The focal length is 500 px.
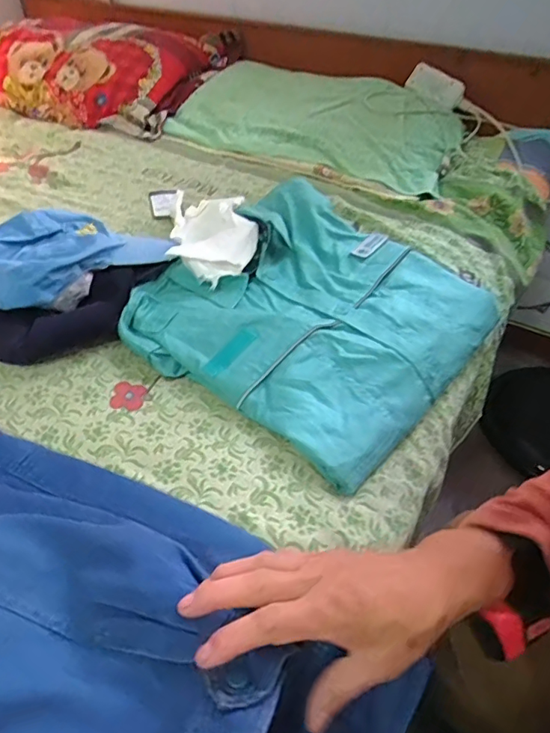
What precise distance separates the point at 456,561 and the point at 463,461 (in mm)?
848

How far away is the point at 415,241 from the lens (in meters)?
0.780

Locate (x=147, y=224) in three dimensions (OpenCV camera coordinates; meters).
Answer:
(-0.204, -0.229, 0.803)

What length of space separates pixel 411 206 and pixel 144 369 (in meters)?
0.537

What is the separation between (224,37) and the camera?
1260mm

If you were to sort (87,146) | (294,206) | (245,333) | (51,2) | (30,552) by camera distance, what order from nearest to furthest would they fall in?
(30,552)
(245,333)
(294,206)
(87,146)
(51,2)

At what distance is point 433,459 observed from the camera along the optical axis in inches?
20.84

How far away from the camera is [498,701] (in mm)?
452

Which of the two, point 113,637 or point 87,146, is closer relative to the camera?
point 113,637

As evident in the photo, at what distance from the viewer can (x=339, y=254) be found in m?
0.672

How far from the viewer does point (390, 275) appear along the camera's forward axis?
637 mm

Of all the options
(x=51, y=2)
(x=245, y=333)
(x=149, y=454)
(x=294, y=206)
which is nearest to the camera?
(x=149, y=454)

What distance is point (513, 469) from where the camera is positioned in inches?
44.44

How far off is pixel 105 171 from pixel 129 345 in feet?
1.739

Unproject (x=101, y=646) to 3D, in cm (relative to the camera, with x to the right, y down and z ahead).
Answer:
(-10.9, 17.7, 31.5)

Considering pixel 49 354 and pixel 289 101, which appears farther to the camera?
pixel 289 101

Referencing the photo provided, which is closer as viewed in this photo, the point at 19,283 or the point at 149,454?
the point at 149,454

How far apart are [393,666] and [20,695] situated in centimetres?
21.9

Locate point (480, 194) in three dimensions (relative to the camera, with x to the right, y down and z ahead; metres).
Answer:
(0.357, -0.300, 0.874)

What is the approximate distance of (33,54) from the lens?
45.62 inches

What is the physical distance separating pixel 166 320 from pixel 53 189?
0.481 metres

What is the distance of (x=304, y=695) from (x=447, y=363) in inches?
14.37

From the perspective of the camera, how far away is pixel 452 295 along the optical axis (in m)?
0.634
